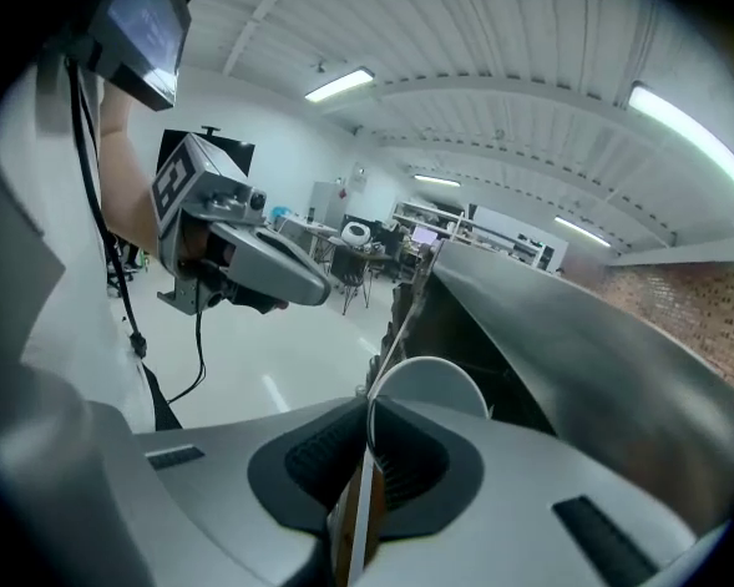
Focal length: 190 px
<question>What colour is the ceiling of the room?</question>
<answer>White.</answer>
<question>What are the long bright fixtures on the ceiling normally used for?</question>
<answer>They are used to light up the room.</answer>
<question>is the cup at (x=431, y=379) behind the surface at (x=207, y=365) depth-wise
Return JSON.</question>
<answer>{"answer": false}</answer>
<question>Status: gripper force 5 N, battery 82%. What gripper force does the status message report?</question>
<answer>The reported gripper force is 5 N.</answer>
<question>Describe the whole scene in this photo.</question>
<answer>A wide-angle view looks past dark gripper fingers into a bright indoor workspace with a pale, glossy floor. On the left, a person's arm holds a grey handheld device with a black-and-white marker on it, and a large shiny metallic surface is on the right. Desks, a chair and shelves stand in the background.</answer>
